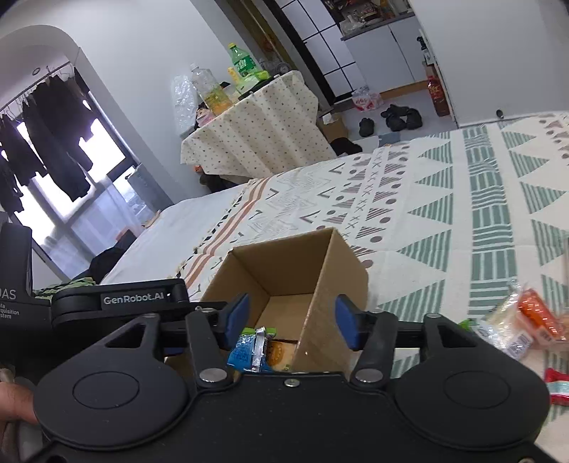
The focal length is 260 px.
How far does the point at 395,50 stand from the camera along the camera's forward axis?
1889 mm

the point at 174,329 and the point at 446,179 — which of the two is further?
the point at 446,179

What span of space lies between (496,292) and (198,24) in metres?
1.981

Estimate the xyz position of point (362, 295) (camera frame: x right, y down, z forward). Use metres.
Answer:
(0.069, 0.060, 0.249)

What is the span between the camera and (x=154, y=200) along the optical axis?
2189mm

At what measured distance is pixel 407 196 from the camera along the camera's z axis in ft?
1.295

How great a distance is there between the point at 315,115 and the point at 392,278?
33.26 inches

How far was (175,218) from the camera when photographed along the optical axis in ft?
3.500

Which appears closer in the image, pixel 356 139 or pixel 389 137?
pixel 389 137

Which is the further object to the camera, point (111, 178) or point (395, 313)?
point (111, 178)

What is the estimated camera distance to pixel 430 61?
3.991 ft

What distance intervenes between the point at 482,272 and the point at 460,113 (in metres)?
1.364

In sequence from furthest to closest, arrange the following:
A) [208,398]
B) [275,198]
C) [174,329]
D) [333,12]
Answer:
[333,12] > [275,198] > [174,329] > [208,398]

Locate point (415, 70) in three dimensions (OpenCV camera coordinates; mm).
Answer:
(1161, -1528, 1940)

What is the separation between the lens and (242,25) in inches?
99.08

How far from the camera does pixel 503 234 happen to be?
0.237m

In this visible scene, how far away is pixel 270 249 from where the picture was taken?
29.7cm

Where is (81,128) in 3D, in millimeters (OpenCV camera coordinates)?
(-1732, -869, 1535)

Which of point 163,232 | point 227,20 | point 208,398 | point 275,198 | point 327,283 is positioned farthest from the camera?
point 227,20

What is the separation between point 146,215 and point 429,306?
9.266 feet

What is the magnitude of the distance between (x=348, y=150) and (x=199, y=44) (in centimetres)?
126.2

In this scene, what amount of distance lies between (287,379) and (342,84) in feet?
11.268

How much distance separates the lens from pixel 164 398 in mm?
44
